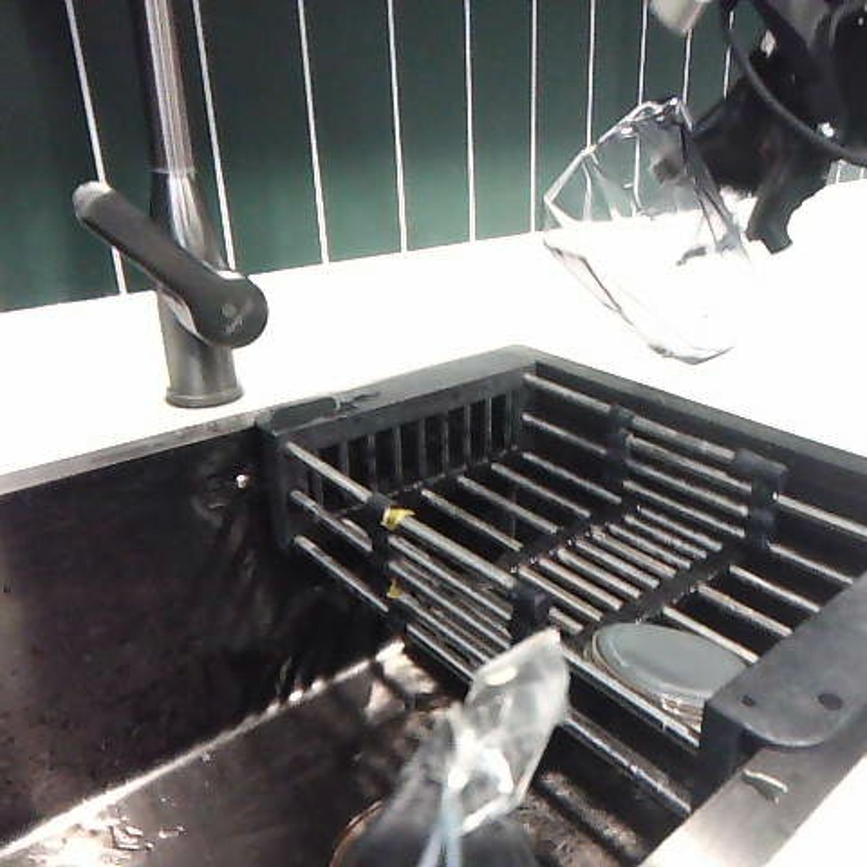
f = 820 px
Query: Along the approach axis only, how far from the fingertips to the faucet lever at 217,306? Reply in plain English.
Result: The axial distance from the jaws to the faucet lever at 217,306 is 36.3 centimeters.
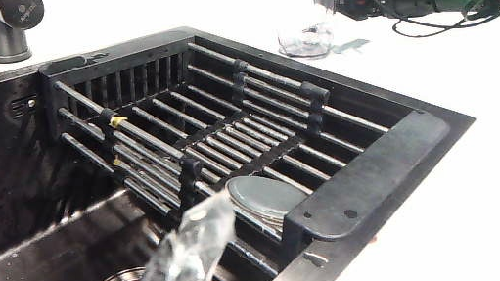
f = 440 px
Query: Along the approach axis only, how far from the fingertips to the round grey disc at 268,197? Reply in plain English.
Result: The axial distance from the jaws to the round grey disc at 268,197 is 22.0 centimeters.
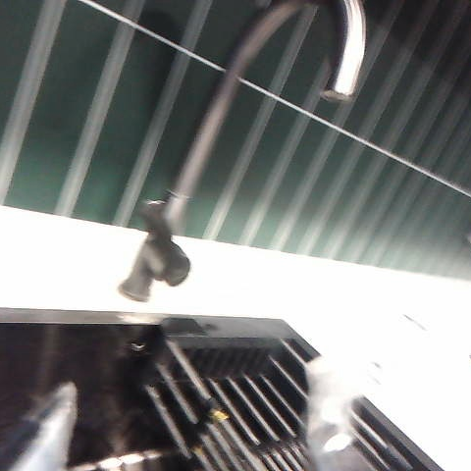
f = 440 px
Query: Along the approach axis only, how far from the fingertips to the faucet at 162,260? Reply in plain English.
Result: The axial distance from the jaws to the faucet at 162,260 is 34.0 centimeters.
